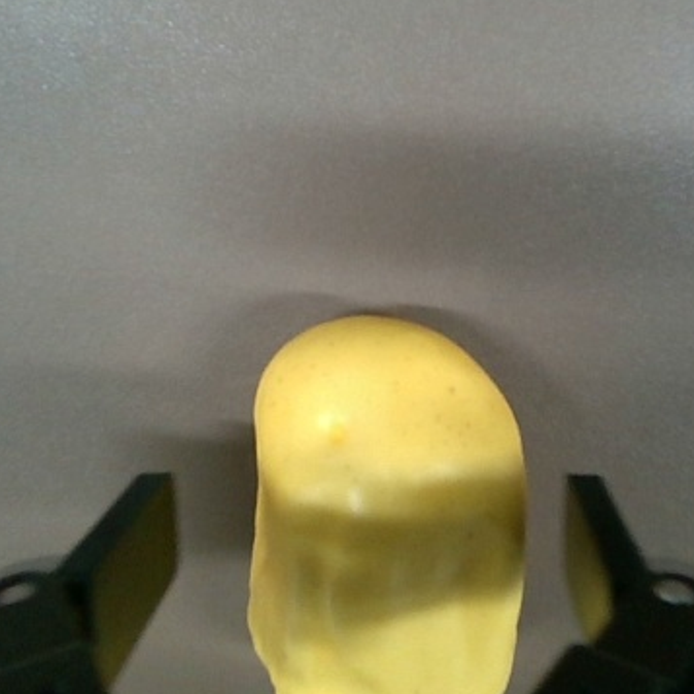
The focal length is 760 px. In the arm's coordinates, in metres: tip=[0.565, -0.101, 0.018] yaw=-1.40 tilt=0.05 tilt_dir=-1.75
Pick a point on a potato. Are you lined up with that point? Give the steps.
Potato: at (387, 521)
Spot straight below the gripper: (370, 532)
Offset right in the picture ≈ 0.003 m
Offset up in the picture ≈ 0.019 m
Picture right, in the arm's axes = (cos(yaw), sin(yaw)) = (cos(-1.40), sin(-1.40)) = (0.170, -0.985)
Picture up, in the arm's axes = (-sin(yaw), cos(yaw)) = (0.985, 0.170)
Move = offset right × picture right + offset up × picture up = 0.003 × (0.170, -0.985) + 0.019 × (0.985, 0.170) = (0.019, 0.000) m
Target = tip + move = (0.565, -0.101) + (0.019, 0.000) = (0.584, -0.101) m
Length of the move = √(0.019² + 0.000²) = 0.019 m
Lined up (within 0.02 m)? 0.019 < 0.02, so yes
